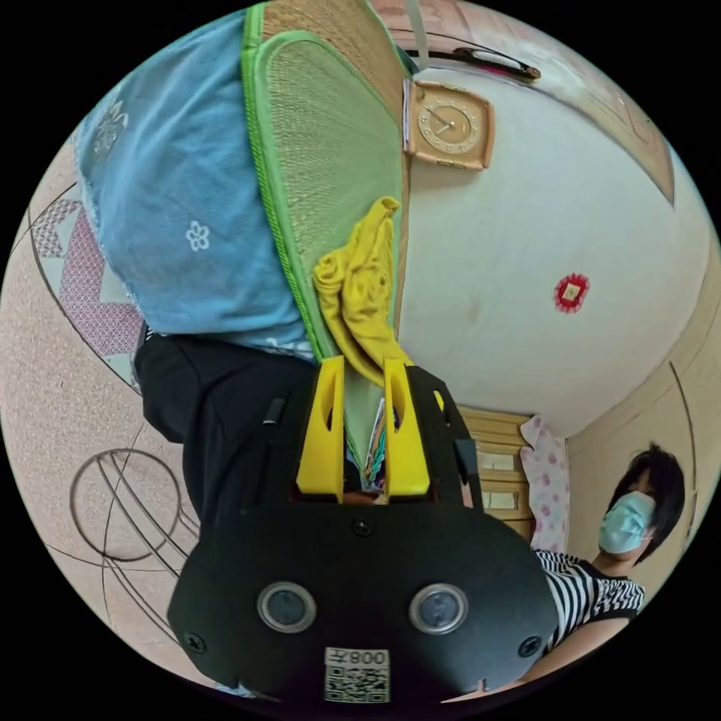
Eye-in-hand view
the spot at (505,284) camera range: 98 cm
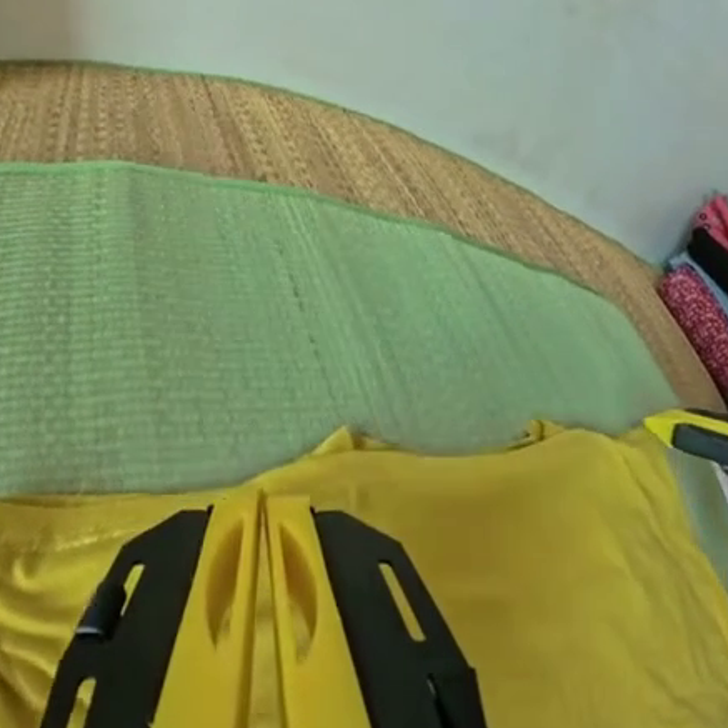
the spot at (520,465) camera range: 36 cm
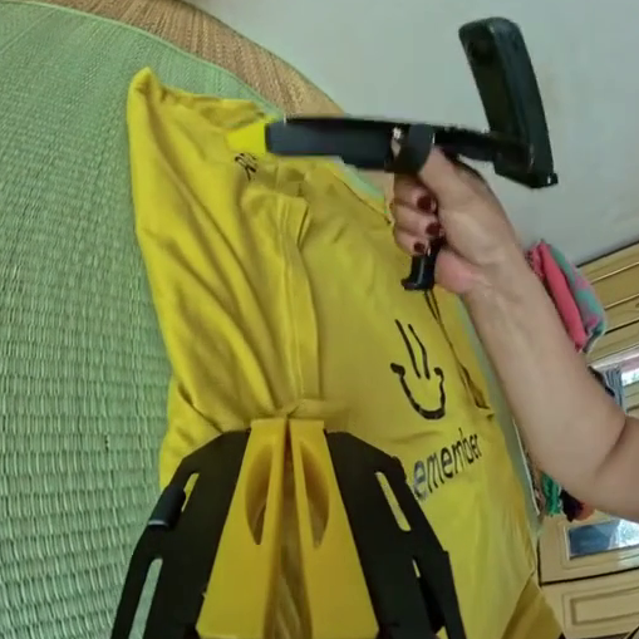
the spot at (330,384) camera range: 24 cm
